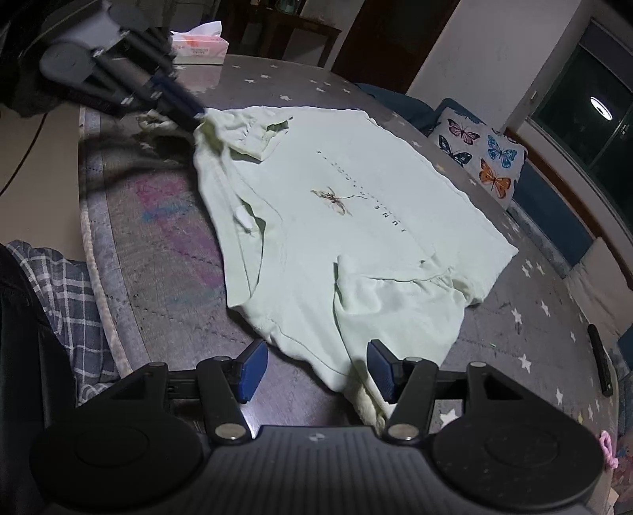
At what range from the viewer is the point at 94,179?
0.648 ft

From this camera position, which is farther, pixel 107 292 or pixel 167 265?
pixel 167 265

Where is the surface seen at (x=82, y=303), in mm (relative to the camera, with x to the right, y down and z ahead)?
(-219, 28, 209)

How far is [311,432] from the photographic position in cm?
5.5

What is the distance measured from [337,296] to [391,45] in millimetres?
2754

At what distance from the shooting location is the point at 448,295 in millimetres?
242

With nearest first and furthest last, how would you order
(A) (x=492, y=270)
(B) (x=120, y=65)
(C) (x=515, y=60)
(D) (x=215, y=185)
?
(B) (x=120, y=65) → (D) (x=215, y=185) → (A) (x=492, y=270) → (C) (x=515, y=60)

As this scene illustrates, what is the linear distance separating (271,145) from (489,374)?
31.6 cm

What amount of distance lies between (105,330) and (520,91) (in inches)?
91.73

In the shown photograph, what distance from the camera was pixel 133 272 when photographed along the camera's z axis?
0.547 feet

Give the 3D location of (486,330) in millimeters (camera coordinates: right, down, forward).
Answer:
(177, 59, 265)

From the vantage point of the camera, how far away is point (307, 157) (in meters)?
0.33

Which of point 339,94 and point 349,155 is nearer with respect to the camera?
point 349,155

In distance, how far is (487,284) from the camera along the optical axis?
308 mm

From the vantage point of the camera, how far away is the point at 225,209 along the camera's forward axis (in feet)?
0.73

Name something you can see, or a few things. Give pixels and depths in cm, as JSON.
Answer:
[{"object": "butterfly pillow", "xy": [483, 153], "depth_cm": 141.0}, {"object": "tissue box", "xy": [200, 48], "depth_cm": 42.6}, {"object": "gray counter", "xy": [167, 237], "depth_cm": 19.4}]

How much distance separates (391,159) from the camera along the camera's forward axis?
0.43m

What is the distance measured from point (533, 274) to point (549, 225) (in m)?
1.52
